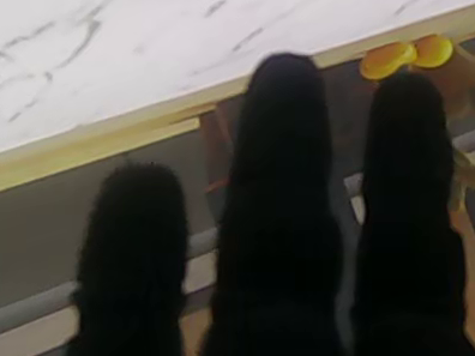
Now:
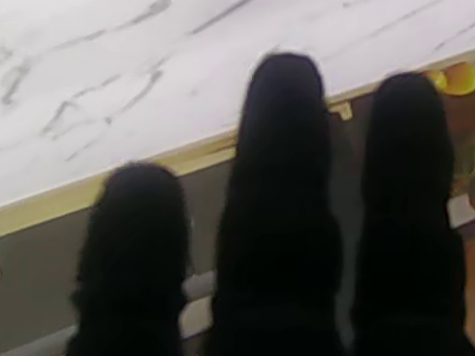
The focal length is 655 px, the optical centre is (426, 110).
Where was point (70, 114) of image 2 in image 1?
[3, 65]
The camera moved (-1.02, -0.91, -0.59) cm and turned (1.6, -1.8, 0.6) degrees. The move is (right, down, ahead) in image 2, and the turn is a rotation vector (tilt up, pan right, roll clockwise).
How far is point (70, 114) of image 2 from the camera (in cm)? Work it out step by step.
Match in image 1: (3, 65)
Lens distortion: small
Corrected for the turn = (3, 65) rotated by (-1.6, 1.8, -0.6) degrees = (32, 88)
Disparity in x = 32 - 70 = -38 px
Pixels from centre = 32 - 426 = -394 px
Depth = (focal length × move right - pixels from centre × move ahead) / disparity = (655 × (-1.02) - (-394) × (-0.59)) / (-38) = (-668.1 - 232.46) / (-38) = -900.56 / (-38) = 23.7 cm
